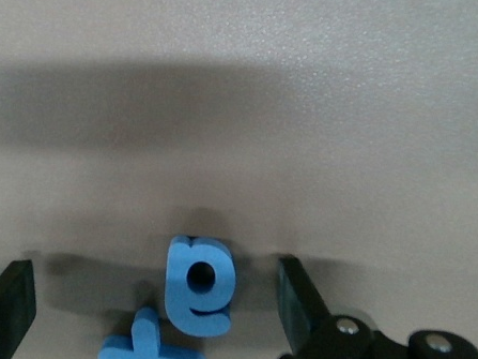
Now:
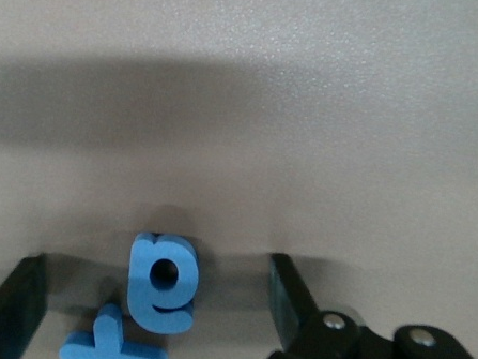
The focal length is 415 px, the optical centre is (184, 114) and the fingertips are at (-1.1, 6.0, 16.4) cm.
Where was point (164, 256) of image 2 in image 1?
[200, 259]
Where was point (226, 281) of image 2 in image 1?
[261, 283]
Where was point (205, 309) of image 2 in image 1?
[242, 311]
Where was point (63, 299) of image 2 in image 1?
[99, 302]
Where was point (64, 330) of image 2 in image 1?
[101, 334]
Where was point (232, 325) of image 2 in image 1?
[269, 328]
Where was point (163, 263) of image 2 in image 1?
[199, 265]
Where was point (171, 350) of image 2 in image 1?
[209, 353]
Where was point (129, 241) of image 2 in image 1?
[165, 244]
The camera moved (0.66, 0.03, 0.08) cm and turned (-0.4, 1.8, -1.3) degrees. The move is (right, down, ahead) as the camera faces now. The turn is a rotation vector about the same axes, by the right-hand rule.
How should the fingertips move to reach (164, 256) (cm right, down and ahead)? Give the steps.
Same point in image 1: (200, 259)
Lens distortion: small
Without the rotation = (200, 259) rotated by (0.4, -1.8, 1.3) degrees = (184, 256)
Shift in x = 184 - 164 = 20 px
Pixels from centre = 184 - 184 = 0 px
Depth = (focal length × move right - pixels from centre × move ahead) / shift = (415 × 0.66 - 0 × 0.08) / 20 = (273.9 - 0) / 20 = 273.9 / 20 = 13.7 cm
Right of the camera = (x - centre x) × depth / focal length = (164 - 184) × 13.7 / 415 = -0.7 cm
Down from the camera = (y - centre y) × depth / focal length = (256 - 114) × 13.7 / 415 = 4.7 cm
From the fingertips = (right, down, depth) - fingertips = (-0.7, 4.7, 13.7) - (-1.1, 6.0, 16.4) = (0.4, -1.3, -2.7) cm
Between the fingers? maybe
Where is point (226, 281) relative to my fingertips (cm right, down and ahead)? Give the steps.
Same point in image 1: (261, 283)
Lens distortion: small
Without the rotation = (261, 283) rotated by (0.4, -1.8, 1.3) degrees = (244, 280)
Shift in x = 244 - 226 = 18 px
Pixels from centre = 244 - 184 = 60 px
Depth = (focal length × move right - pixels from centre × move ahead) / shift = (415 × 0.66 - 60 × 0.08) / 18 = (273.9 - 4.8) / 18 = 269.1 / 18 = 15.0 cm
Right of the camera = (x - centre x) × depth / focal length = (226 - 184) × 15.0 / 415 = 1.5 cm
Down from the camera = (y - centre y) × depth / focal length = (281 - 114) × 15.0 / 415 = 6.0 cm
From the fingertips = (right, down, depth) - fingertips = (1.5, 6.0, 15.0) - (-1.1, 6.0, 16.4) = (2.6, 0.0, -1.4) cm
Between the fingers? maybe
